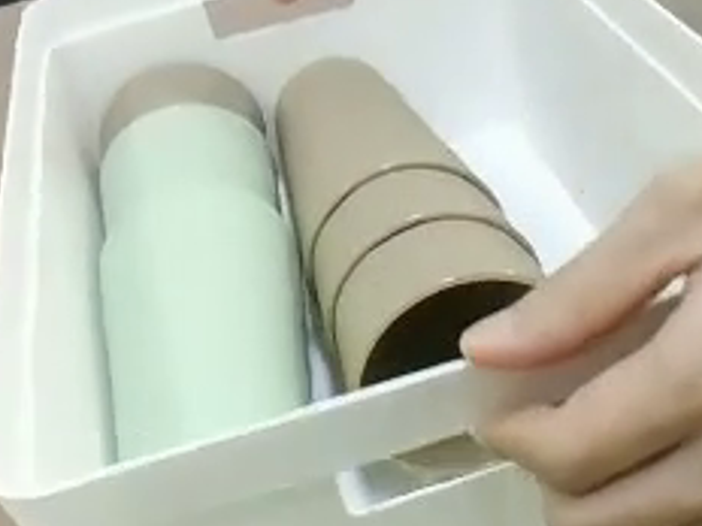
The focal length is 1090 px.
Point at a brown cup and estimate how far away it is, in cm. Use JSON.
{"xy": [164, 86], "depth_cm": 50.8}
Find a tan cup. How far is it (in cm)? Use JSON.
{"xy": [346, 128], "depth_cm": 46.0}
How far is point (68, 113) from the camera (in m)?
0.507
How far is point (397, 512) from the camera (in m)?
0.301
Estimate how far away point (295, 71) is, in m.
0.540
